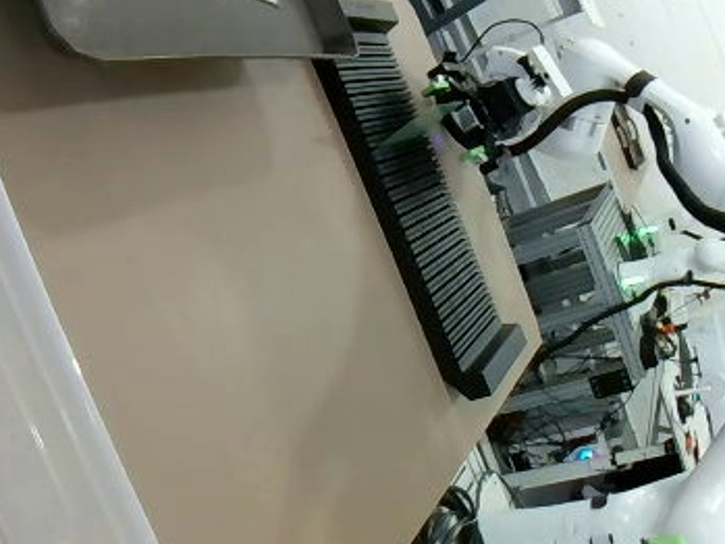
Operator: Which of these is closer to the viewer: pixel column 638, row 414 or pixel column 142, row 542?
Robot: pixel column 142, row 542
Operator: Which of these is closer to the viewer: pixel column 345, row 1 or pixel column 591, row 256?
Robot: pixel column 345, row 1
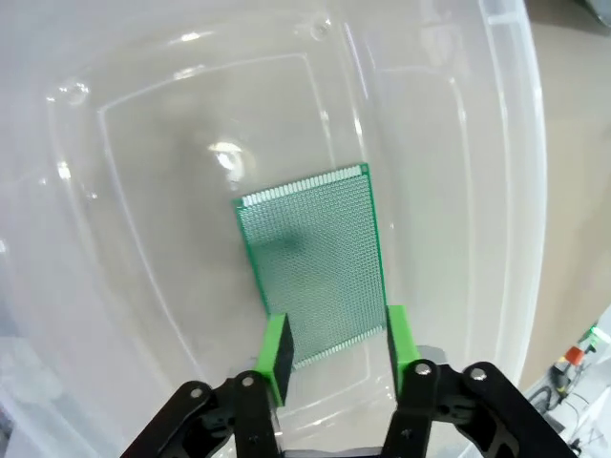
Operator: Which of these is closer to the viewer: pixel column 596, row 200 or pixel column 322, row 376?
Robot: pixel column 322, row 376
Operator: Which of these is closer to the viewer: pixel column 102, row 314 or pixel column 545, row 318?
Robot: pixel column 102, row 314
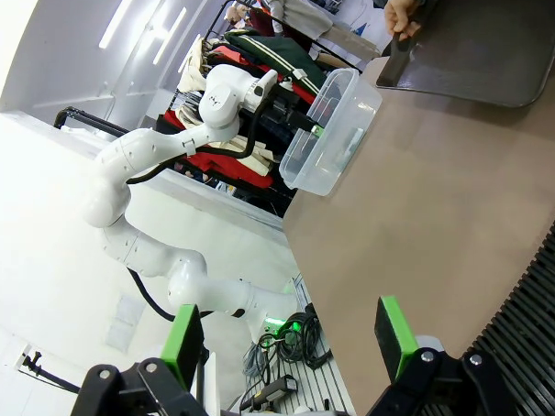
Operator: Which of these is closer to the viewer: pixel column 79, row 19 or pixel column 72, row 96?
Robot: pixel column 79, row 19
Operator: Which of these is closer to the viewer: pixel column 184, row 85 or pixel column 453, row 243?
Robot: pixel column 453, row 243
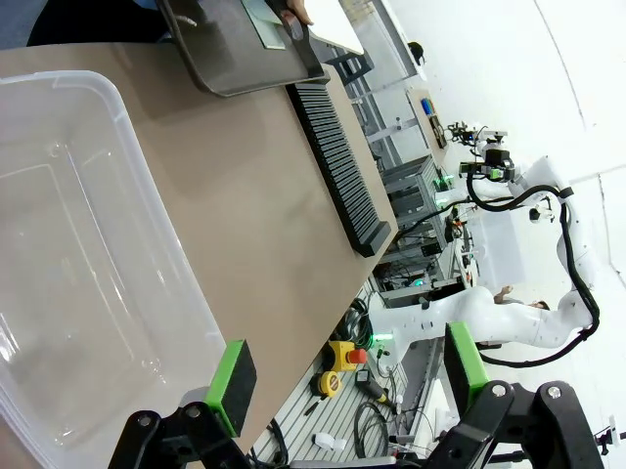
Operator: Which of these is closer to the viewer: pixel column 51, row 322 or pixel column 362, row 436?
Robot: pixel column 51, row 322
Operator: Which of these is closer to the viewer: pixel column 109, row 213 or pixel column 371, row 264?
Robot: pixel column 109, row 213
